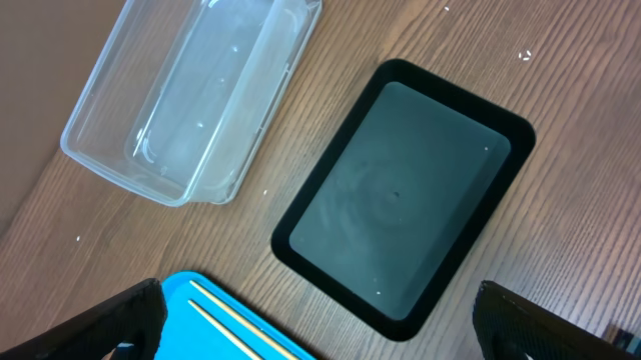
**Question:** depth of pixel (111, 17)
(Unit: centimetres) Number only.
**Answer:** 47.9

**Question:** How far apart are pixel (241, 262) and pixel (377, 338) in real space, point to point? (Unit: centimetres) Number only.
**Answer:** 18.8

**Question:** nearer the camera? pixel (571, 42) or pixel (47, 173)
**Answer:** pixel (571, 42)

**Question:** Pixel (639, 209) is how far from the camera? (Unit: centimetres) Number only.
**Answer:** 33.6

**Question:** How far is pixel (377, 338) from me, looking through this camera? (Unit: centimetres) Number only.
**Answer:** 37.1

